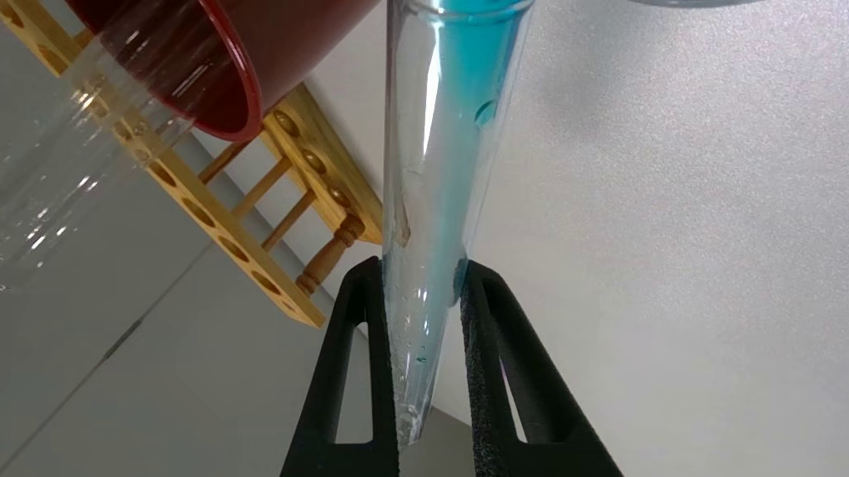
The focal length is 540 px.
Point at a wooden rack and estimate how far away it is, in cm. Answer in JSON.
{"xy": [315, 161], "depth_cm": 33.2}
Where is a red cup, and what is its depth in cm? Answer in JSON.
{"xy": [260, 40], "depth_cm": 12.5}
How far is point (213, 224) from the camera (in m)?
0.293
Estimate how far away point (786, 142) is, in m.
0.153
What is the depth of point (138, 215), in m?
0.478
